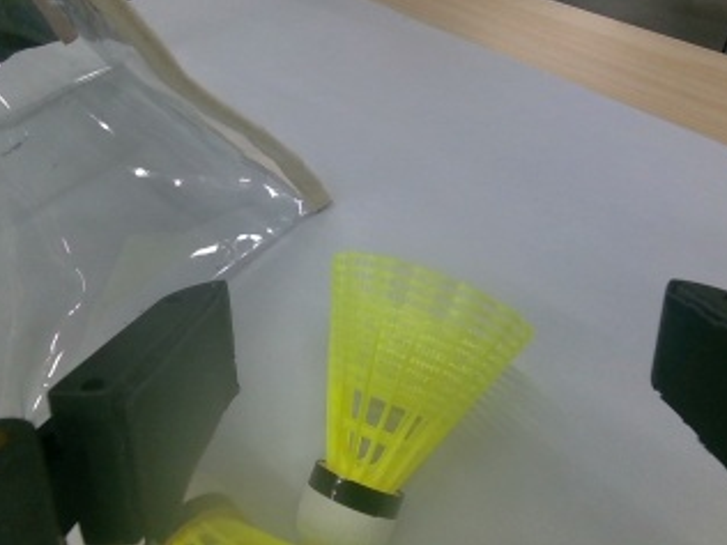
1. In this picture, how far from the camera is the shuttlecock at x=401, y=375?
Close to 127 millimetres.
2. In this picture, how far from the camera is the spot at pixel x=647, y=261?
Close to 181 millimetres.
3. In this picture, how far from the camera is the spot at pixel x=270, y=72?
Close to 293 millimetres.
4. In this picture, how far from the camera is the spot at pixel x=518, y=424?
Close to 156 millimetres.
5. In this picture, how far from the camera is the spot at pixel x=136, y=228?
Close to 234 millimetres.
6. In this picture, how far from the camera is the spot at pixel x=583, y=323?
Close to 172 millimetres.
